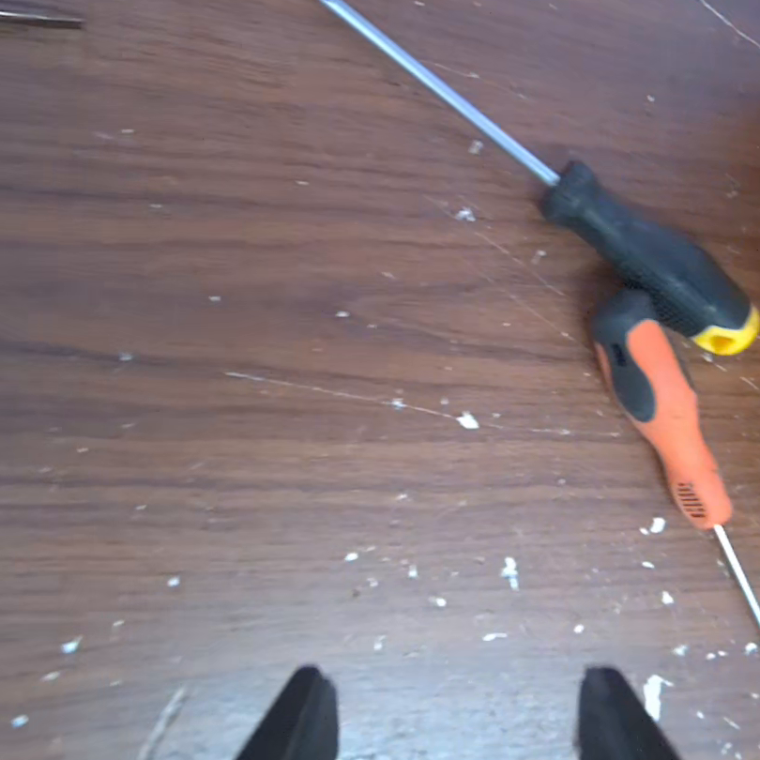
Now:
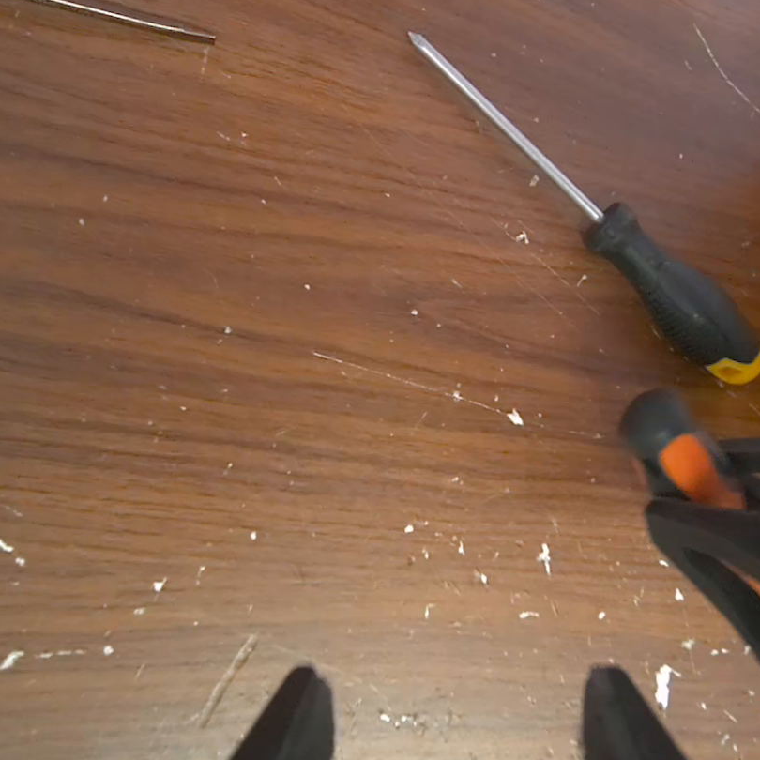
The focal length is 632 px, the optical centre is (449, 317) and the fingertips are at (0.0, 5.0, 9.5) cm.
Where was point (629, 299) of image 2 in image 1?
[596, 271]
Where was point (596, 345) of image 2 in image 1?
[558, 329]
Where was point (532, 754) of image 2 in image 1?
out of view
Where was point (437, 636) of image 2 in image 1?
[392, 670]
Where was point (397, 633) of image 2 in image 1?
[345, 671]
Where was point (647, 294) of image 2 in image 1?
[617, 262]
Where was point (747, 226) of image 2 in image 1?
[732, 173]
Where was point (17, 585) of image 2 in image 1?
out of view
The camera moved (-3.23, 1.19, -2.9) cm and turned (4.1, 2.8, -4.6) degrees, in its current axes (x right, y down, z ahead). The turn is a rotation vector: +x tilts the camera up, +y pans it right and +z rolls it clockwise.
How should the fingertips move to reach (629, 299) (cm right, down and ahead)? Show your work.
Same point in image 1: (596, 271)
Lens distortion: small
With the camera's turn undone = (596, 271) rotated by (-4.1, -2.8, 4.6) degrees = (565, 327)
Shift in x = 565 - 629 = -64 px
Pixels from centre = 565 - 449 = 116 px
Depth = (focal length * move right - pixels from centre * move ahead) / shift = (632 * (-3.23) - 116 * (-2.9)) / (-64) = (-2041.36 - (-336.4)) / (-64) = -1704.96 / (-64) = 26.6 cm
Right of the camera = (x - centre x) * depth / focal length = (629 - 449) * 26.6 / 632 = 7.6 cm
Down from the camera = (y - centre y) * depth / focal length = (299 - 317) * 26.6 / 632 = -0.8 cm
From the fingertips = (right, down, depth) - fingertips = (7.6, -0.8, 26.6) - (0.0, 5.0, 9.5) = (7.6, -5.8, 17.1) cm
Would closing now pinch that exact spot? no
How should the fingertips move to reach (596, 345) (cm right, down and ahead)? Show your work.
Same point in image 1: (558, 329)
Lens distortion: small
With the camera's turn undone = (558, 329) rotated by (-4.1, -2.8, 4.6) degrees = (524, 382)
Shift in x = 524 - 596 = -72 px
Pixels from centre = 524 - 449 = 75 px
Depth = (focal length * move right - pixels from centre * move ahead) / shift = (632 * (-3.23) - 75 * (-2.9)) / (-72) = (-2041.36 - (-217.5)) / (-72) = -1823.86 / (-72) = 25.3 cm
Right of the camera = (x - centre x) * depth / focal length = (596 - 449) * 25.3 / 632 = 5.9 cm
Down from the camera = (y - centre y) * depth / focal length = (345 - 317) * 25.3 / 632 = 1.1 cm
From the fingertips = (right, down, depth) - fingertips = (5.9, 1.1, 25.3) - (0.0, 5.0, 9.5) = (5.9, -3.9, 15.8) cm
Would closing now pinch that exact spot? no
